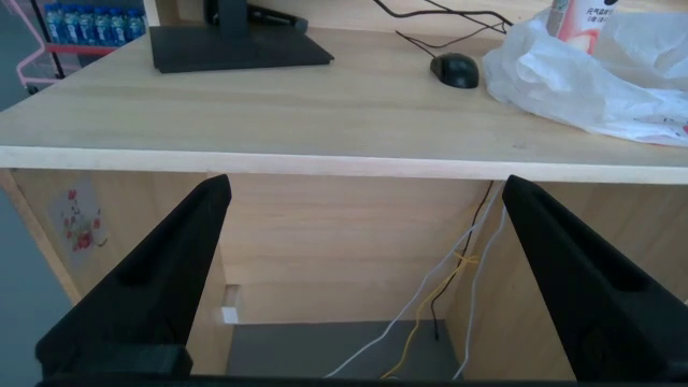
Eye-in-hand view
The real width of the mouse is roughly 0.060 metres.
